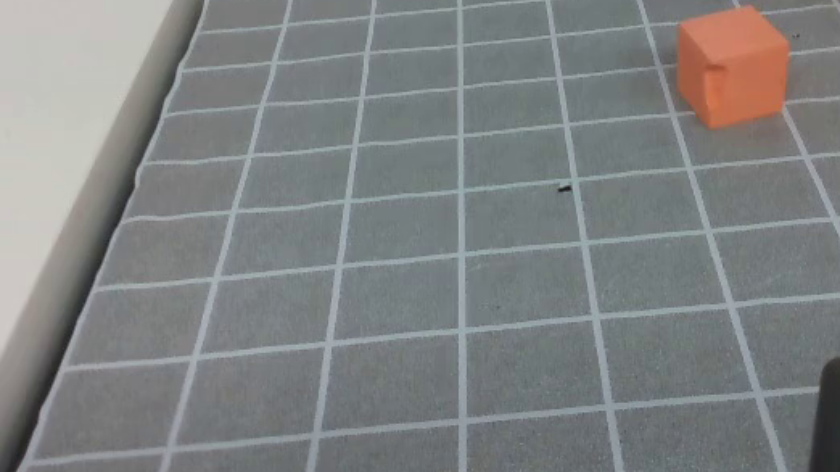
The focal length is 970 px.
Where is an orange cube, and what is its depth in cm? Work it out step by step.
Position in the image: (731, 76)
Endpoints: (678, 79), (788, 54)
Size in the image = √((788 - 678)² + (79 - 54)²) = 113 px
Real size ≈ 5.1 cm
Distance = focal length × real size / size in the image = 970 × 5.1 / 113 = 43.8 cm
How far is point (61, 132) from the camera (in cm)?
45.4
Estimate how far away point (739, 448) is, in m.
0.309
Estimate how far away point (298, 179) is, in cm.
43.5
